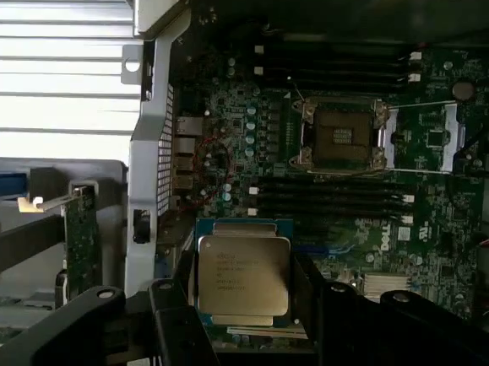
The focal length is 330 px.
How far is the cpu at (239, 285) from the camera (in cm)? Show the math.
Physical size ≈ 4.3 cm
Edges: (238, 326), (241, 218)
Size in pixels = √((241 − 238)² + (326 − 218)²) = 108 px
Distance from the camera = focal length × physical size / size in pixels = 330 × 4.3 / 108 = 13.1 cm
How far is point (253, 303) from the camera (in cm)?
13.3
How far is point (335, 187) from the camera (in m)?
0.33
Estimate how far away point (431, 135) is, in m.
0.33
